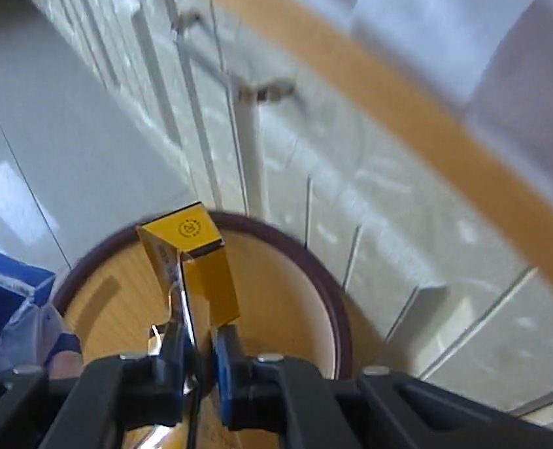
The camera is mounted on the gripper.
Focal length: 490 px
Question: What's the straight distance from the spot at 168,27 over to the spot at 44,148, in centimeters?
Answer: ~55.7 cm

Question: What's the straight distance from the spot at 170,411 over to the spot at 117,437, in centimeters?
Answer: ~2.3 cm

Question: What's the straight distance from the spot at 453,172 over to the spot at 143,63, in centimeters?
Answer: ~42.7 cm

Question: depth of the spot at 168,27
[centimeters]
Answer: ~35.7 cm

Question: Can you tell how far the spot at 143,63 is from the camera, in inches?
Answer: ~19.1 in

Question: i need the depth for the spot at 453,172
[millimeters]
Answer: ~138 mm

